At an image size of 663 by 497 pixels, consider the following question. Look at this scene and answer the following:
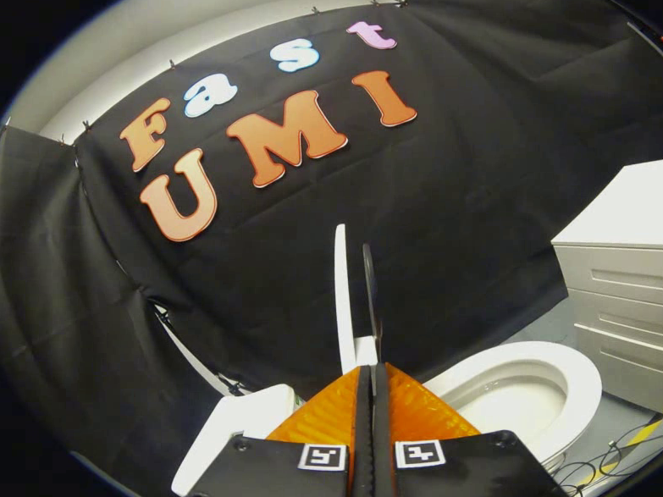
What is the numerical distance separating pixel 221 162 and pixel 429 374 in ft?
4.43

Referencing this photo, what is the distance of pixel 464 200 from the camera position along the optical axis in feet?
3.32

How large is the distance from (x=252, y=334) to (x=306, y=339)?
22.7cm

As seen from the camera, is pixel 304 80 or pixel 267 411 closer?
pixel 267 411

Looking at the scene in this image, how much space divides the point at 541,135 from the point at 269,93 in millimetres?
1224

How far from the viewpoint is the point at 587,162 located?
0.88 metres

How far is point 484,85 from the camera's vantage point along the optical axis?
93.7 cm

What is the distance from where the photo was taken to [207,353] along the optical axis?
1.07 metres

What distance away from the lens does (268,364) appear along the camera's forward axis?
109.3cm

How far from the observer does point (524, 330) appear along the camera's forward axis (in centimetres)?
102.2

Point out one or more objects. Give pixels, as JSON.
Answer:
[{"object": "toilet lid", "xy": [340, 297]}, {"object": "white drawer cabinet", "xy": [643, 297]}, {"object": "tank", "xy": [229, 433]}, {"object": "bowl", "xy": [508, 408]}, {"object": "toilet seat", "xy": [580, 382]}, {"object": "grey floor", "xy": [542, 326]}]

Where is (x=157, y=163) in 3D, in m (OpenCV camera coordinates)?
(-0.728, -0.397, 0.932)

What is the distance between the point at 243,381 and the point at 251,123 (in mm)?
1240

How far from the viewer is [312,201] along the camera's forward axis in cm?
97.5

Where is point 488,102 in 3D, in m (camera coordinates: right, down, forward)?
(0.684, -0.790, 0.952)

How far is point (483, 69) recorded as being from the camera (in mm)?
910

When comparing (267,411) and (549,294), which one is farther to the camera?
(549,294)
